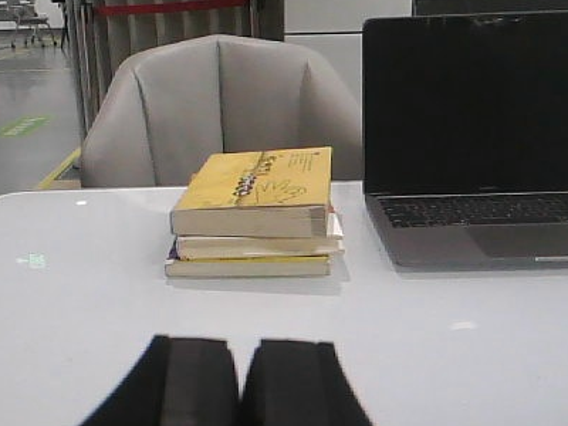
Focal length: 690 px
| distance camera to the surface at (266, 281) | 0.63 m |
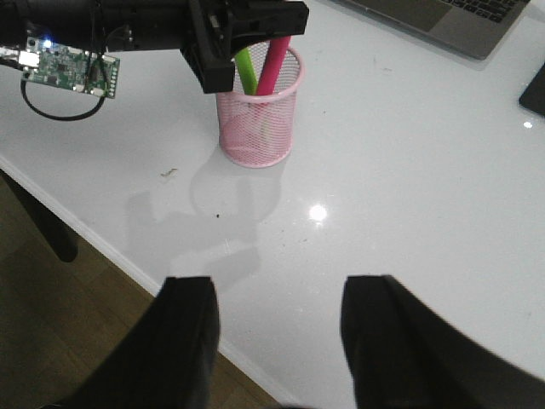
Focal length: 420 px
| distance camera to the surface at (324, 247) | 0.40 m |
